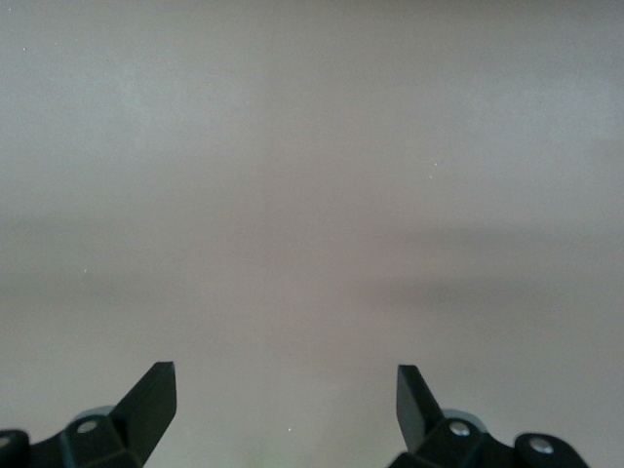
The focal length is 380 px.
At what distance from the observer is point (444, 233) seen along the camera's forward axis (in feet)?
1.83

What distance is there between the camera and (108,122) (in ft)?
1.74

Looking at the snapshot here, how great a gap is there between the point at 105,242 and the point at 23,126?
196 millimetres

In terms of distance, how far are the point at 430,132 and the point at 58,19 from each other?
0.53m

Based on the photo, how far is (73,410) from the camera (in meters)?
0.63

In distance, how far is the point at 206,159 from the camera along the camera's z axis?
1.774 ft

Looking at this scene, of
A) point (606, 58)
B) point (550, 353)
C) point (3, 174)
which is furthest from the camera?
point (550, 353)

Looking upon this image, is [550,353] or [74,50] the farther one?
[550,353]

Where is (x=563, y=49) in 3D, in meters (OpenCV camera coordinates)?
(0.334, -0.251, 0.503)

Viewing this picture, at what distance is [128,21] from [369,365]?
609 millimetres

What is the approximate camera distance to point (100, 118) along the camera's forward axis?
0.53 meters

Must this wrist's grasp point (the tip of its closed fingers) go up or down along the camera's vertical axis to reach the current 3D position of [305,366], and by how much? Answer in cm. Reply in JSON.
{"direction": "down", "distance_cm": 15.1}

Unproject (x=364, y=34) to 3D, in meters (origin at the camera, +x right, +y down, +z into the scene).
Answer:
(0.067, -0.269, 0.503)

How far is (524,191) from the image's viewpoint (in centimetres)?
54.4

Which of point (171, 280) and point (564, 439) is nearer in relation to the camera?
point (171, 280)

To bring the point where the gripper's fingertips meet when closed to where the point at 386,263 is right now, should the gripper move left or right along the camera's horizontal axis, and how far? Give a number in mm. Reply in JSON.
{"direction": "right", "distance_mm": 119}

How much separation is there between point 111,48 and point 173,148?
15.4 cm

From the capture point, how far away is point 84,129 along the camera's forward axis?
53.3 centimetres

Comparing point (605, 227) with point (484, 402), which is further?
point (484, 402)

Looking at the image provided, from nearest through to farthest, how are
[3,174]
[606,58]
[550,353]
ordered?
[606,58] → [3,174] → [550,353]

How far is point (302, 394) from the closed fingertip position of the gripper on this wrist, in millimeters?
498

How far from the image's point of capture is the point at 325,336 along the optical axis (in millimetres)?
597

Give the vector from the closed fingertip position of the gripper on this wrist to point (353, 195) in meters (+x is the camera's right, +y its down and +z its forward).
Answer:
(0.067, -0.118, 0.385)

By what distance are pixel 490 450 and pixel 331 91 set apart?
19.32 inches

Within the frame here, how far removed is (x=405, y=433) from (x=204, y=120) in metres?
0.49

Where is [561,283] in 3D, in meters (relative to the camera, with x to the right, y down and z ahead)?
(0.378, 0.073, 0.573)

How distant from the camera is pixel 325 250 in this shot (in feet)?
1.86
